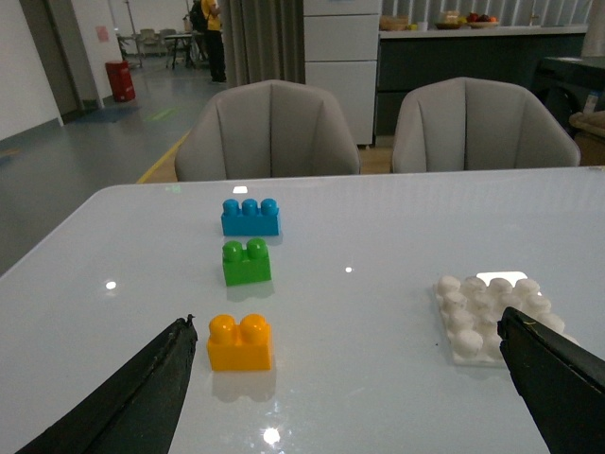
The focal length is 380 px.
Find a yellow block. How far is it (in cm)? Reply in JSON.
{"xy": [240, 343], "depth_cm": 37.6}
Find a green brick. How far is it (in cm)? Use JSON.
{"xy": [248, 263], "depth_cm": 51.1}
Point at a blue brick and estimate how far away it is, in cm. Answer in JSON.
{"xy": [251, 217], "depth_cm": 61.7}
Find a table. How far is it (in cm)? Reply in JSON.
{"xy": [378, 236], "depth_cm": 63.3}
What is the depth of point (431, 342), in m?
0.42
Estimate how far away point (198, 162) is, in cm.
94.6
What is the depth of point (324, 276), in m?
0.54
